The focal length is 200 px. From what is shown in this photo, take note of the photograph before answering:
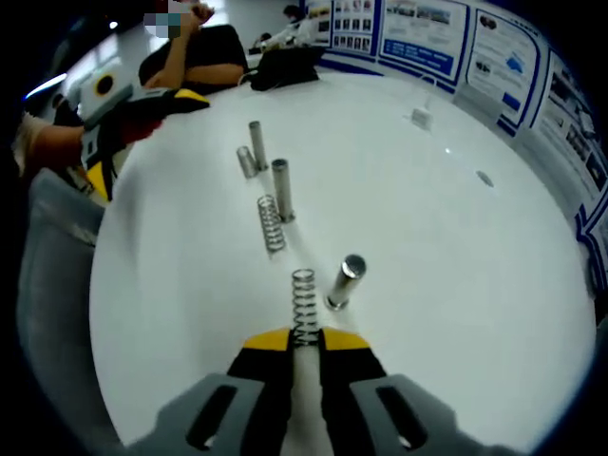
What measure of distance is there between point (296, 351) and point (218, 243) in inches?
4.17

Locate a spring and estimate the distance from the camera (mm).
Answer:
(304, 295), 134 mm

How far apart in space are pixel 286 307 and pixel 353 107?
1.276 ft

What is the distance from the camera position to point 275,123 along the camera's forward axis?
289 mm

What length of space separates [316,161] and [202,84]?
58.9cm

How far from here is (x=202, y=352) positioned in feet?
0.352

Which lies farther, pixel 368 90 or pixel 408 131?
pixel 368 90

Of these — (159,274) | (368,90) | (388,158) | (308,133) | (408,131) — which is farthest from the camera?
(368,90)

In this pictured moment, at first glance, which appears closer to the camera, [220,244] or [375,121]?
[220,244]

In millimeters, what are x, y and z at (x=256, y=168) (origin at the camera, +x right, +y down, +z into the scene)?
(-58, -75, 212)

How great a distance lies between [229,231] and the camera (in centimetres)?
16.5

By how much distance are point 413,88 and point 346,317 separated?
933mm

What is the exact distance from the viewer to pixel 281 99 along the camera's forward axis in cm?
37.1

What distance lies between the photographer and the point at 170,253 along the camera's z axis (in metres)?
0.151

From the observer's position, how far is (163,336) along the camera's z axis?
0.358 feet

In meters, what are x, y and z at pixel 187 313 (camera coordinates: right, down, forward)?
(-0.090, 0.059, 0.122)

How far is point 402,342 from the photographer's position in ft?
0.372

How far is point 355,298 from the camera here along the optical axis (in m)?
0.134
